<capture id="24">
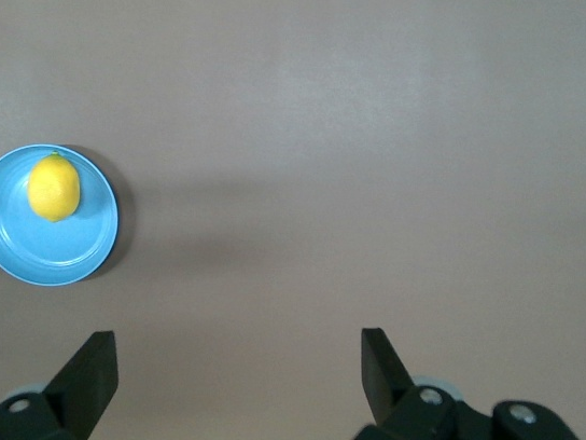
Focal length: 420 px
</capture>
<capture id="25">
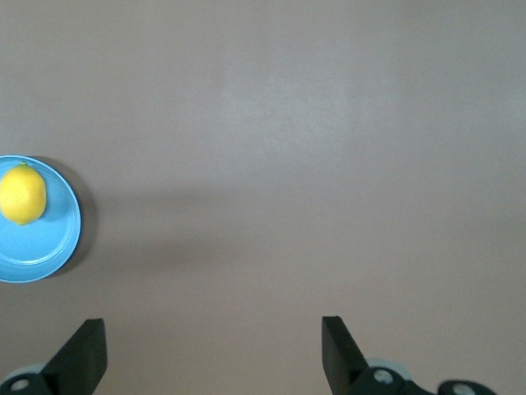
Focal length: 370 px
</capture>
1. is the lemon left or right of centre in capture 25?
left
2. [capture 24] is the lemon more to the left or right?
left
